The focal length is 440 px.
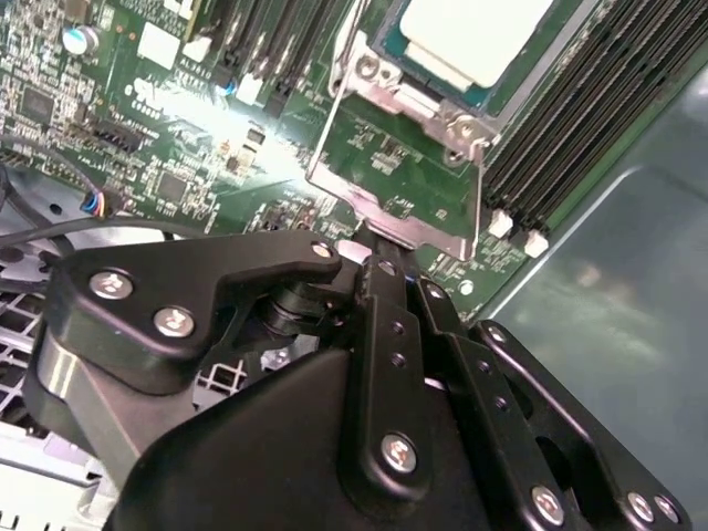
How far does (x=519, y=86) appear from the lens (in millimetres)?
172

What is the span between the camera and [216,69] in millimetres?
152

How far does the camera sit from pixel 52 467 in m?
0.172

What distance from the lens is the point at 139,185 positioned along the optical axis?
194mm

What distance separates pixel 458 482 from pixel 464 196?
147 mm

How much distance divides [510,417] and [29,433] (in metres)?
0.182

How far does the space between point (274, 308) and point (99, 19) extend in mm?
136

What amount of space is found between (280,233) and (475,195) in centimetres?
11.1

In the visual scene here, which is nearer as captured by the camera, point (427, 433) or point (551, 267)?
point (427, 433)

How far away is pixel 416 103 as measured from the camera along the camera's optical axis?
17.2cm

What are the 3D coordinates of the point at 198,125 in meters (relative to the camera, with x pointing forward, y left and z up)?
(0.181, 0.064, 0.057)

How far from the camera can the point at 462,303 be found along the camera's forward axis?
0.230 metres

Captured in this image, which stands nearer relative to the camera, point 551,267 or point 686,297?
point 686,297

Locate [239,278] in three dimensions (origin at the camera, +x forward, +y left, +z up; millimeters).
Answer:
(88, 23, -3)

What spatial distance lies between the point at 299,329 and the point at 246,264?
0.026 metres

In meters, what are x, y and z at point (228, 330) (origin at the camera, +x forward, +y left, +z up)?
(0.097, 0.027, -0.015)

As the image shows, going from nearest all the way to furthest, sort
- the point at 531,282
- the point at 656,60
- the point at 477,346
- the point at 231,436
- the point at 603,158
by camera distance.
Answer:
the point at 231,436
the point at 477,346
the point at 656,60
the point at 603,158
the point at 531,282

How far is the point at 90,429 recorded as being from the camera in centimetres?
6.7

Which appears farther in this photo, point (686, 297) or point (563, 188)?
point (563, 188)

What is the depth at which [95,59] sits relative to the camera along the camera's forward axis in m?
0.167

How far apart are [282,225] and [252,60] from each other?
0.072 meters

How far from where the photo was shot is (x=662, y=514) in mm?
81

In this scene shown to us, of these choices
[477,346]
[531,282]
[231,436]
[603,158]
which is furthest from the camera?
[531,282]
